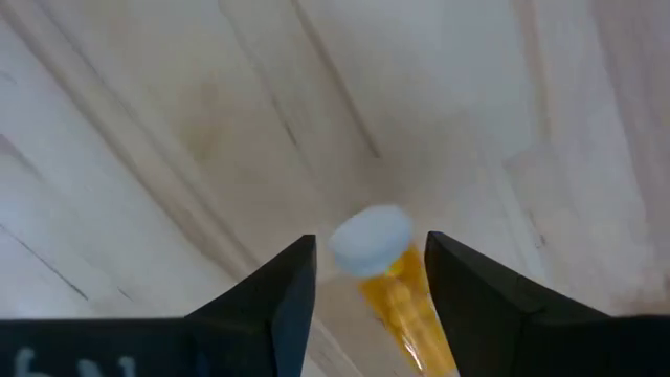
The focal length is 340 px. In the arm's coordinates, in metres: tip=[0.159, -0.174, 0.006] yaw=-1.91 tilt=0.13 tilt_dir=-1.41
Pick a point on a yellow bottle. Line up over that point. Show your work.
Yellow bottle: pixel (378, 256)
Spot straight below the gripper: (363, 226)
Offset right in the picture ≈ 0.005 m
Offset up in the picture ≈ -0.010 m
Picture right, in the arm's axes = (cos(yaw), sin(yaw)) = (cos(-1.91), sin(-1.91)) = (-0.333, -0.943)
Picture up, in the arm's axes = (-sin(yaw), cos(yaw)) = (0.943, -0.333)
Move = offset right × picture right + offset up × picture up = 0.005 × (-0.333, -0.943) + (-0.010) × (0.943, -0.333) = (-0.011, -0.001) m
Goal = tip + move = (0.159, -0.174) + (-0.011, -0.001) = (0.148, -0.175) m
Length of the move = √((-0.011)² + (-0.001)²) = 0.011 m
Already lined up (within 0.02 m)? 0.011 < 0.02, so yes
